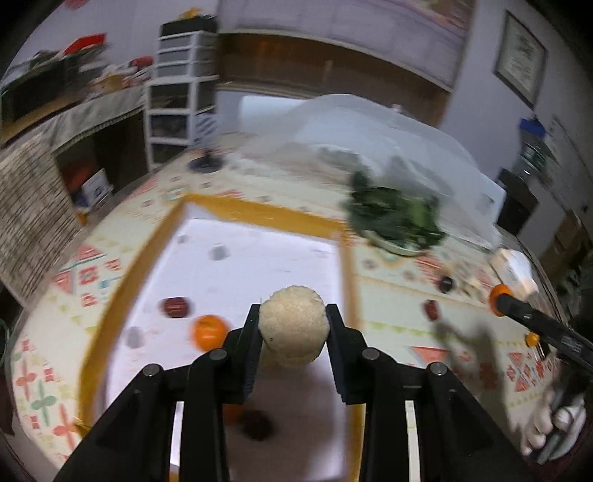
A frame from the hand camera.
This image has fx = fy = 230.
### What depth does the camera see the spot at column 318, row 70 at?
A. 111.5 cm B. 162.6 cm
A. 111.5 cm

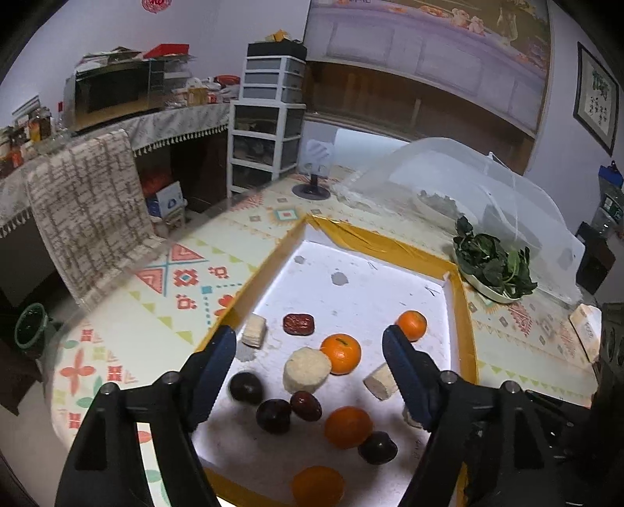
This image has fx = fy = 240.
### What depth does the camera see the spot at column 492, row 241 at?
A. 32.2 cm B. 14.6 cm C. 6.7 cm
A. 32.2 cm

